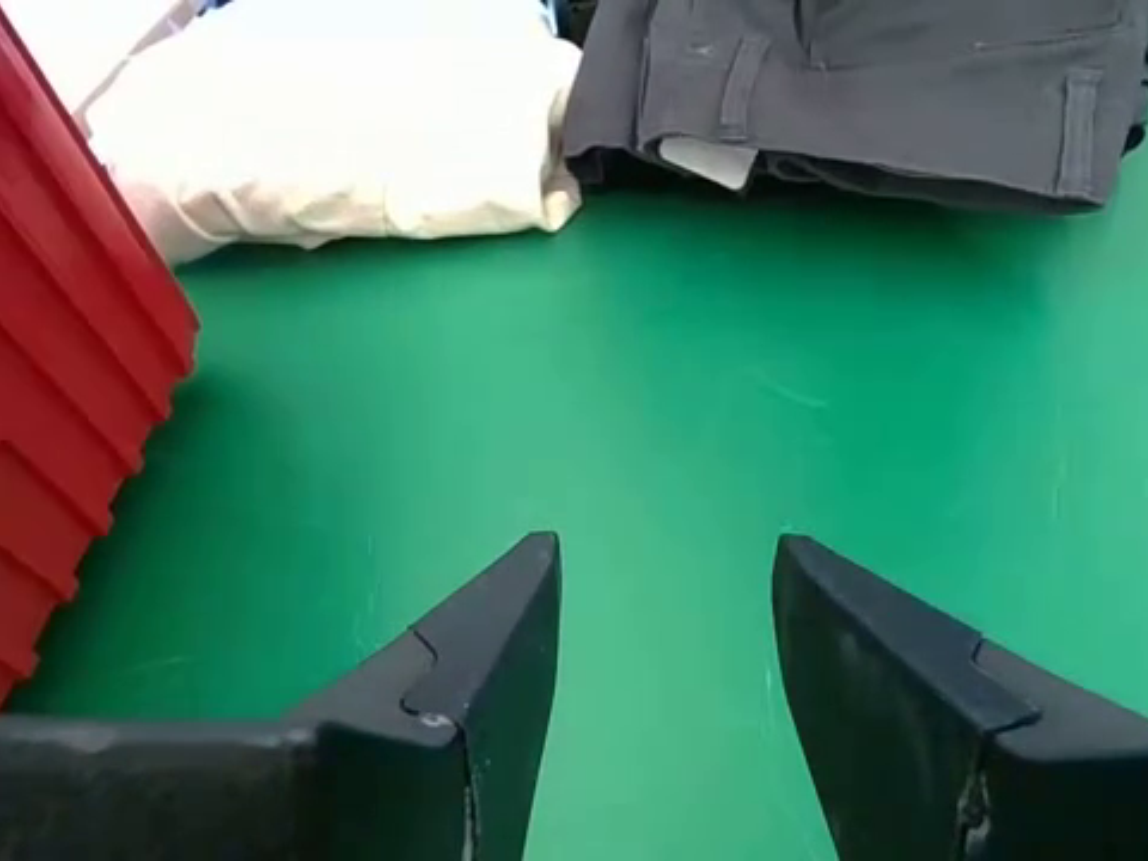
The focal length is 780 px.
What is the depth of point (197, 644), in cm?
31.2
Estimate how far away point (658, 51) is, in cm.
41.9
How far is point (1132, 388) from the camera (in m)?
0.335
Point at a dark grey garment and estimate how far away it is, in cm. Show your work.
Position in the image: (962, 104)
Endpoints: (570, 106), (1144, 106)
Size in pixels = 1144 - 570 = 574 px
Real size: about 29.3 cm
Depth = focal length * real size / size in pixels = 780 * 29.3 / 574 = 39.8 cm
